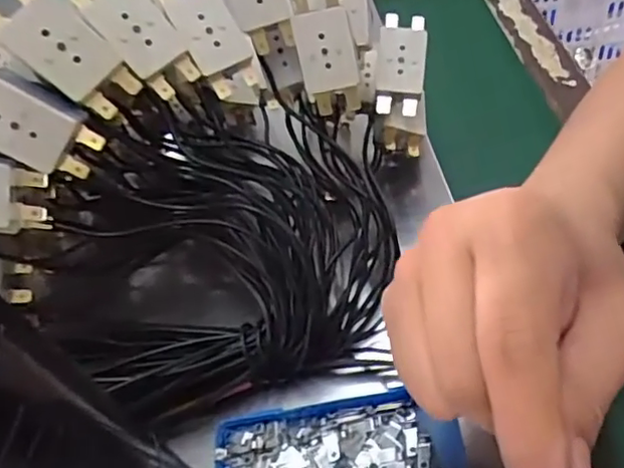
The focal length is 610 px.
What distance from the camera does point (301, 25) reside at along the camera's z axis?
0.967 feet

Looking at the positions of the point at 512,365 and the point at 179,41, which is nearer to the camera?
the point at 512,365

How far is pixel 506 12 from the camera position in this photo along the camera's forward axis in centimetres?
51.1

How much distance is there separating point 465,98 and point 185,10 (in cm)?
49.0

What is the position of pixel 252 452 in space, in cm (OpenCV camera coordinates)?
(-2.5, 10.2, 29.6)

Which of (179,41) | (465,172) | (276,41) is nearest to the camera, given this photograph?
(179,41)

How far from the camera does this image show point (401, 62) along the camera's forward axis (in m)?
0.335

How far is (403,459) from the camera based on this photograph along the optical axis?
283 millimetres

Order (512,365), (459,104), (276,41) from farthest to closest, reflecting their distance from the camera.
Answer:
(459,104) → (276,41) → (512,365)

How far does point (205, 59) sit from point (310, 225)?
0.092 metres

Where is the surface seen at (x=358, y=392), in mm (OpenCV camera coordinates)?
(26, 84, 324)

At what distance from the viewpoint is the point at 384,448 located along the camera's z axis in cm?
28.8

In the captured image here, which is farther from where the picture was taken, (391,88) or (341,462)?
(391,88)

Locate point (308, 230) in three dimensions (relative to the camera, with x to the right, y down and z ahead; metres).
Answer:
(0.000, -0.002, 0.310)

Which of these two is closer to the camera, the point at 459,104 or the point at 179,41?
the point at 179,41

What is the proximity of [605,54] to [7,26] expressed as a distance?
3.422 feet

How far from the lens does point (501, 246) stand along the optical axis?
6.48 inches

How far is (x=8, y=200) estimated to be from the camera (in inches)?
11.07

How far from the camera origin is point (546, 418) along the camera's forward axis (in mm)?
146

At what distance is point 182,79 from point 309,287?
11.3 centimetres

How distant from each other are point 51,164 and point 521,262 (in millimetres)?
202

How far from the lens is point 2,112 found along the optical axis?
26.4 cm

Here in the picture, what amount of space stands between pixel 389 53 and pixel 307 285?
13.7cm
